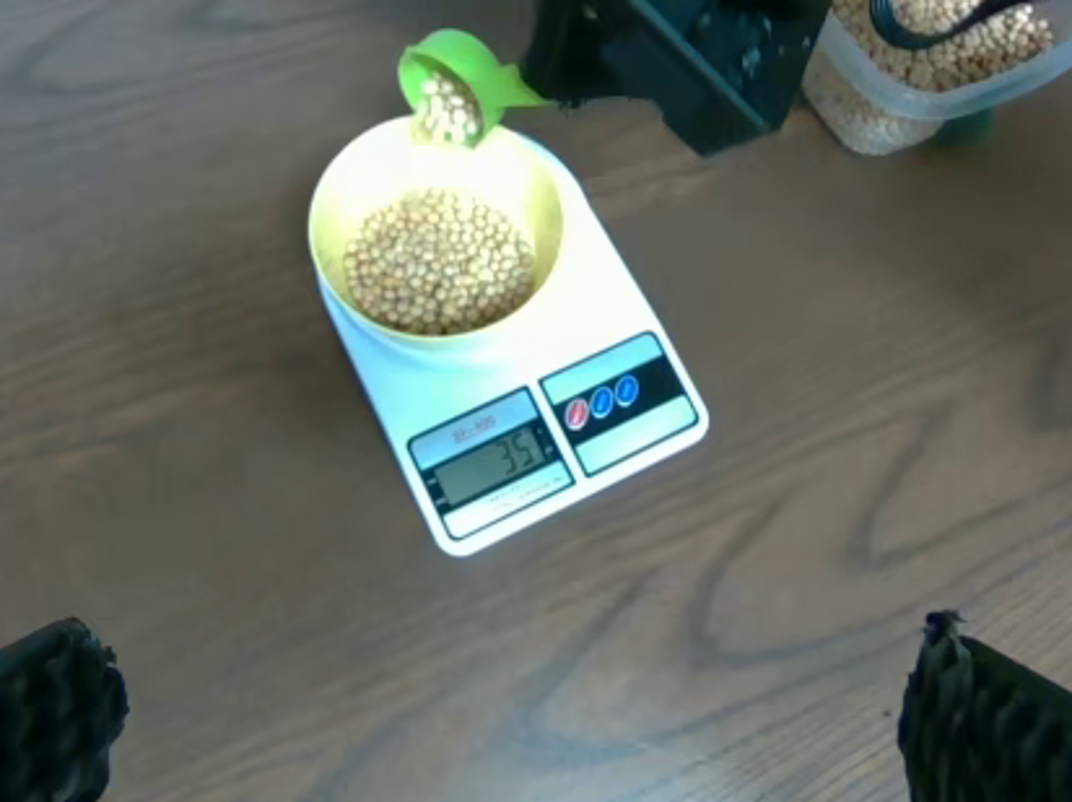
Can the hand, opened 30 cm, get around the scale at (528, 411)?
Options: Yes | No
Yes
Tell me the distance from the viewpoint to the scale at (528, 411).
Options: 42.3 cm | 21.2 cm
42.3 cm
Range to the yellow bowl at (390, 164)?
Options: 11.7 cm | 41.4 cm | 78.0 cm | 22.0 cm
41.4 cm
